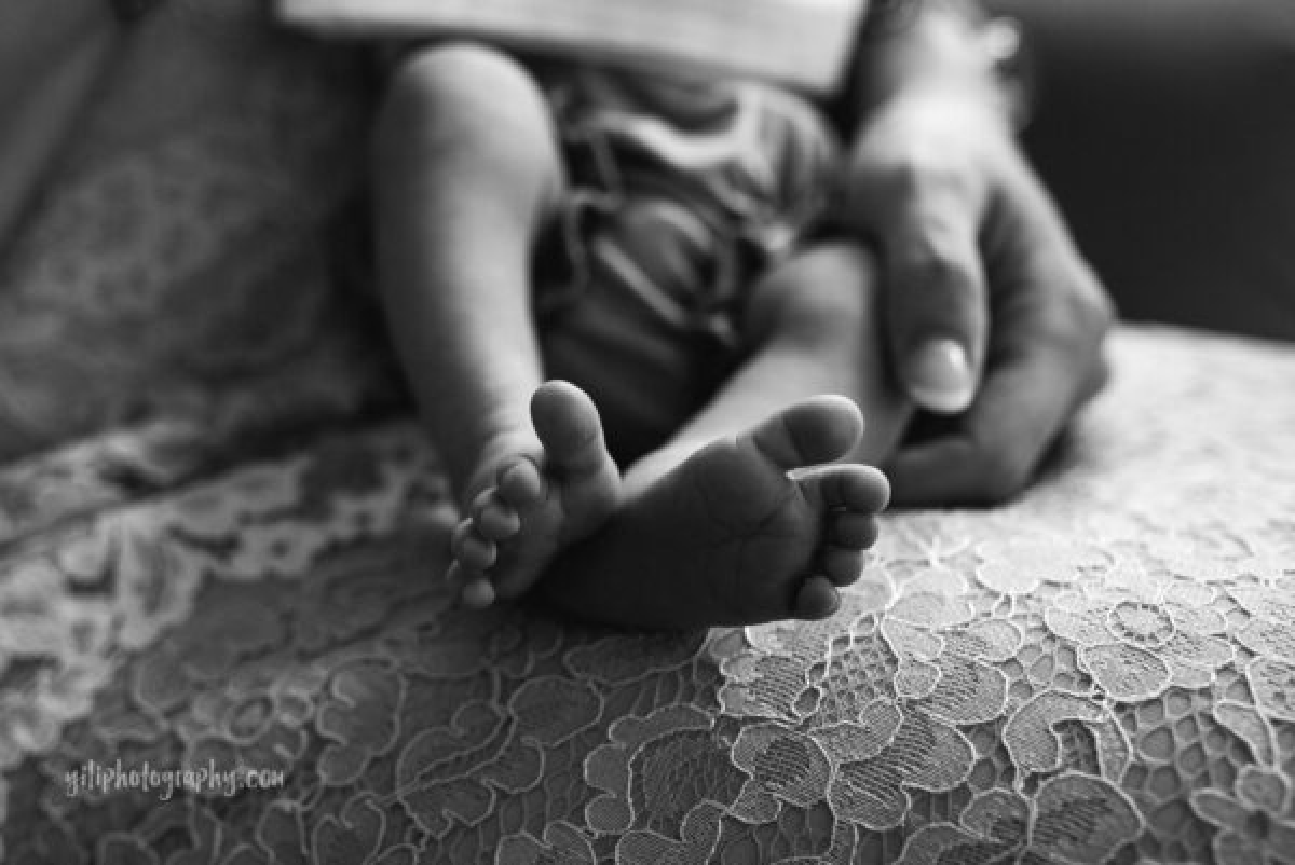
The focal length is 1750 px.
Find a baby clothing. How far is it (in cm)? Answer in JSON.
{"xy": [680, 195], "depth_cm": 55.5}
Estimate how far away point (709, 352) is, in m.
0.53
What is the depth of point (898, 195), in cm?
51.6
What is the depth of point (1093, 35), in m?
0.71
